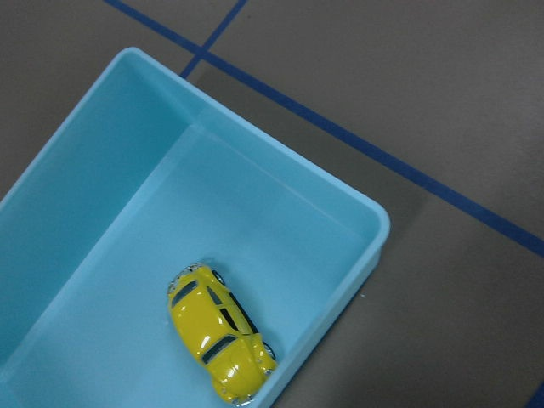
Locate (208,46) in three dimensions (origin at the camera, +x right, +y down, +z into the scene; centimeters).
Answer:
(-6.5, -16.0, 40.0)

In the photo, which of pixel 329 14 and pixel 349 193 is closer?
pixel 349 193

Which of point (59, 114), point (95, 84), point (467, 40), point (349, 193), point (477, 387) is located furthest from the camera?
point (59, 114)

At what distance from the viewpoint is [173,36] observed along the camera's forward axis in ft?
1.380

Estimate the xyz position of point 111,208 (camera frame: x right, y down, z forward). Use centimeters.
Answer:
(-14.5, 0.6, 35.5)

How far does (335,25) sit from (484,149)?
17.2 centimetres

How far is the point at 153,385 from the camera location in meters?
0.309

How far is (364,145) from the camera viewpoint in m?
0.315

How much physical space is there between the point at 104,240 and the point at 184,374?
0.142 m

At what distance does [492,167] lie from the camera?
27.9cm

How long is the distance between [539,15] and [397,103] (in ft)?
0.400

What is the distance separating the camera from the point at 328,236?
298mm

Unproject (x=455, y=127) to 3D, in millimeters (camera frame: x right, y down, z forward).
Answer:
(138, -56, 295)

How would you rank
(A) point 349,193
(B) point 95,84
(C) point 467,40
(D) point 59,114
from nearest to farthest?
(A) point 349,193 → (B) point 95,84 → (C) point 467,40 → (D) point 59,114

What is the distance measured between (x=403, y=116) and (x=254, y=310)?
19.3 cm

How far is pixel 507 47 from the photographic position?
0.299 metres

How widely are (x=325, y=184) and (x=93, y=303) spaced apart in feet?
0.800

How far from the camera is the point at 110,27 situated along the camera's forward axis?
0.460 meters

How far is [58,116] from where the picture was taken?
449 millimetres

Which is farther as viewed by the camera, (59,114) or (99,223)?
(59,114)

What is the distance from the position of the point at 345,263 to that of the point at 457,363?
0.315ft

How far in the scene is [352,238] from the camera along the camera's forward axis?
11.47 inches

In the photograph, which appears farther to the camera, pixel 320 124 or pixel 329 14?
pixel 329 14
